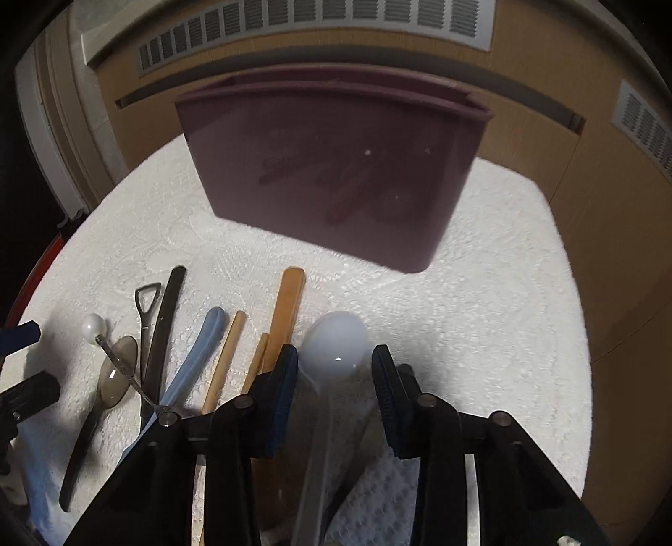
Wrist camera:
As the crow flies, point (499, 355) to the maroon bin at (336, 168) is 5.4 inches.
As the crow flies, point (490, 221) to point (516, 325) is 4.0 inches.
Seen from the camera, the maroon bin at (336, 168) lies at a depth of 4.6 inches.
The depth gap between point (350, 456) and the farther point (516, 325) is 1.4 inches.
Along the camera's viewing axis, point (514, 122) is 8.4 inches out.
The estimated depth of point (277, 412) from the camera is 3.1 inches.
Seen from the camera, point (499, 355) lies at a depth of 4.9 inches.
